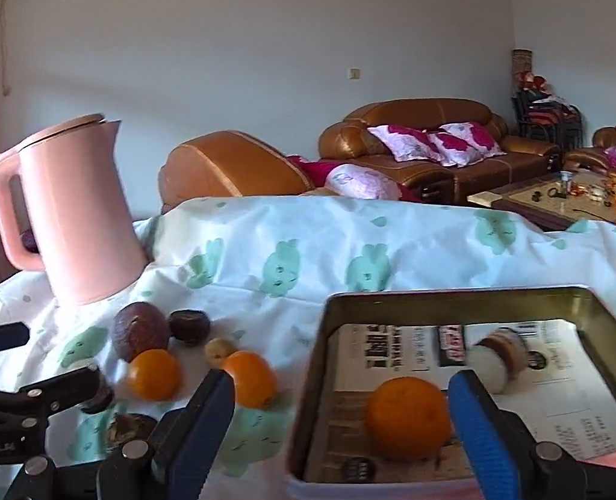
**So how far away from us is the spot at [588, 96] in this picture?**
Maybe 2989 millimetres.

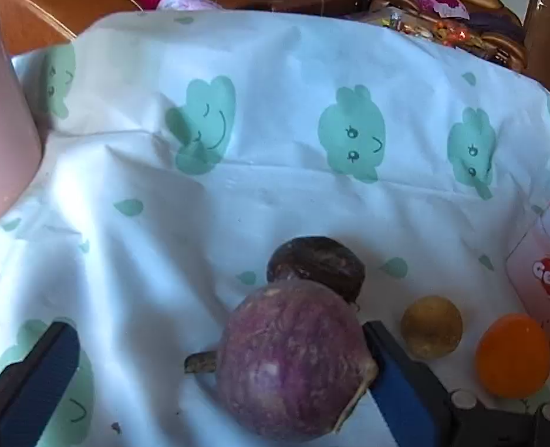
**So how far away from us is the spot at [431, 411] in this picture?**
Maybe 67 millimetres.

